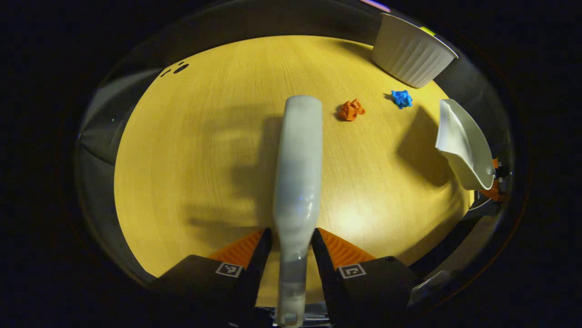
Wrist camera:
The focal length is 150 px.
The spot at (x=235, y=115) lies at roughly 6.6 inches from the camera.
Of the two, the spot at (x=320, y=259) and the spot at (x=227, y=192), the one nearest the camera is the spot at (x=320, y=259).
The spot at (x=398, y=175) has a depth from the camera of 6.7 inches.
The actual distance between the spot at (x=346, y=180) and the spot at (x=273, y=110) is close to 5.2 inches.
